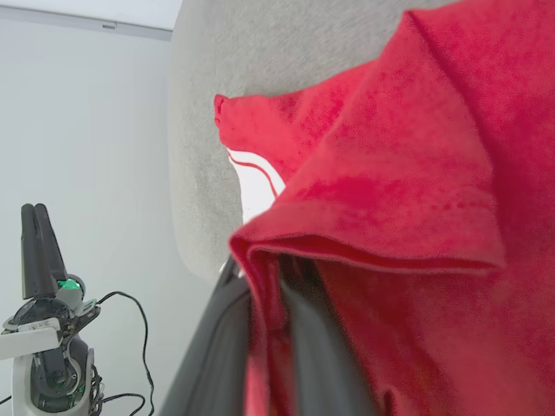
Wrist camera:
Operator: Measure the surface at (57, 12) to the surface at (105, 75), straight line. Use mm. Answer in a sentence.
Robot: The distance from the surface at (57, 12) to the surface at (105, 75) is 214 millimeters.
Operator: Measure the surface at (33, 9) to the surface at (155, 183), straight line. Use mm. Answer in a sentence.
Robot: The distance from the surface at (33, 9) to the surface at (155, 183) is 568 millimeters.
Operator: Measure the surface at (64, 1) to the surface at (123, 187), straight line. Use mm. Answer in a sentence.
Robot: The distance from the surface at (64, 1) to the surface at (123, 187) is 486 millimeters.
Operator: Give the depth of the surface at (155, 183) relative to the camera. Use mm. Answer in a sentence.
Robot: Looking through the camera, the surface at (155, 183) is about 823 millimeters away.
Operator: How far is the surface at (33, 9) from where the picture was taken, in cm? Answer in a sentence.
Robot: The distance between the lens and the surface at (33, 9) is 85.2 centimeters.
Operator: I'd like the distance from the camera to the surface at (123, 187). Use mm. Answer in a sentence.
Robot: In camera coordinates, the surface at (123, 187) has a depth of 804 millimeters.
